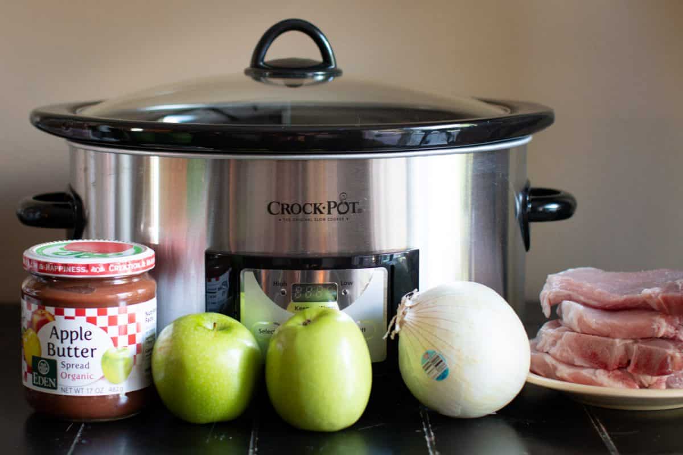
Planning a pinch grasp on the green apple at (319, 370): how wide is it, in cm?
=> Roughly 7.1cm
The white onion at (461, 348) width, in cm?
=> Roughly 9.0cm
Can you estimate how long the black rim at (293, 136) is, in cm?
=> Roughly 36.0cm
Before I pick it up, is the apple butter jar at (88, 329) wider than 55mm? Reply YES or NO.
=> YES
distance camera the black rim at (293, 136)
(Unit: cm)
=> Roughly 93.5cm
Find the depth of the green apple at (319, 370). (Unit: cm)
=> Roughly 90.4cm
